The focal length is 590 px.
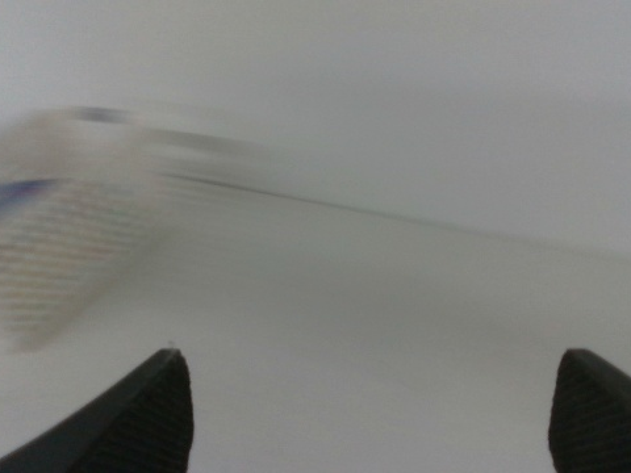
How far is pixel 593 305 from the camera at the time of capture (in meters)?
0.55

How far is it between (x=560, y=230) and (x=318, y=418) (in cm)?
31.2

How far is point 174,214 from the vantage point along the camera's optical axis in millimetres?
777

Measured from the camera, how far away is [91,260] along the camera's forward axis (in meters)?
0.66

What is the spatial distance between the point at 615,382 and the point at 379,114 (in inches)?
21.48

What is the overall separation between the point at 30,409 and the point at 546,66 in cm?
54.6

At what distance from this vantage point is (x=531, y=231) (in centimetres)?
61.8

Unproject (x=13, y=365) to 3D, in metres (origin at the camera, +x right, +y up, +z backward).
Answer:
(-0.296, -0.127, -0.593)

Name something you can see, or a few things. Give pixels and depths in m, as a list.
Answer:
- blurred dustbin (51, 225): 0.597 m

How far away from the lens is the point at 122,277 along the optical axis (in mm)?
686

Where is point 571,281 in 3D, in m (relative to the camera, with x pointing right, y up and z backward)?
(0.252, -0.045, -0.581)

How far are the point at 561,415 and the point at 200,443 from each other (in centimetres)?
42.4

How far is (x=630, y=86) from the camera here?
48.4 cm

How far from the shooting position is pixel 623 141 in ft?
1.69

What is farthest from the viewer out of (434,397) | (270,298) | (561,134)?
(270,298)

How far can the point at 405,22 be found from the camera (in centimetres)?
54.6

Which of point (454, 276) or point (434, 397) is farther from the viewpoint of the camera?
point (454, 276)
